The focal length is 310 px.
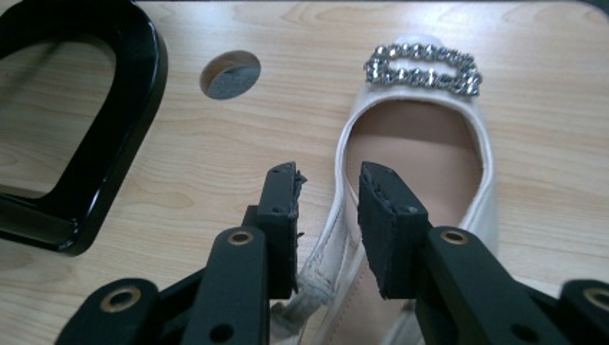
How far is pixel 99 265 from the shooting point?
19.1cm

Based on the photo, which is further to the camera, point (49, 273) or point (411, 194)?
point (49, 273)

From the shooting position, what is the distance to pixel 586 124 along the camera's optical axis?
0.175 metres

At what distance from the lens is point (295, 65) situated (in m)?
0.234

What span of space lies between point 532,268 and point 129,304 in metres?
0.170

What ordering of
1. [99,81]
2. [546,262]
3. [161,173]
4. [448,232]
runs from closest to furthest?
[448,232] → [546,262] → [161,173] → [99,81]

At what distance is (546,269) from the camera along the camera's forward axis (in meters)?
0.147

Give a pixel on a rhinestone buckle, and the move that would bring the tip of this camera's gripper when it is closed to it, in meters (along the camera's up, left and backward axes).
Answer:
(421, 68), offset (0.060, -0.052, -0.048)

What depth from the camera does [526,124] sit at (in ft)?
0.595

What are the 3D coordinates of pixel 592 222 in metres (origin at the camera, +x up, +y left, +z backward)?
(-0.025, -0.142, -0.153)

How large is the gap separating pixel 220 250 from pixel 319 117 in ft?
0.509

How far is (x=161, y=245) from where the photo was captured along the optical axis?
0.189 meters

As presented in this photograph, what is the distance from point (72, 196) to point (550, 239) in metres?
0.278

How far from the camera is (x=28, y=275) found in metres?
0.196

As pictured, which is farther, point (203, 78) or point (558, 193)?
point (203, 78)

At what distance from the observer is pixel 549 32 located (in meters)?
0.207

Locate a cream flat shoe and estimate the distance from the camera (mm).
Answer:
[417,144], 182 mm

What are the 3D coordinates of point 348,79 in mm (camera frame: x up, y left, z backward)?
(65, -31, -219)

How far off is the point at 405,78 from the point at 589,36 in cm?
14.4
